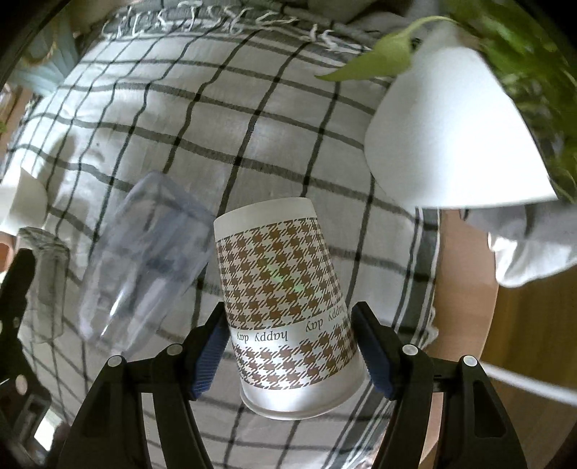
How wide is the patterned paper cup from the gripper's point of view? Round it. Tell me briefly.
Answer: Maybe 5 centimetres.
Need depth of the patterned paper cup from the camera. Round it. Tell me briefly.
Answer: That's 8 centimetres.
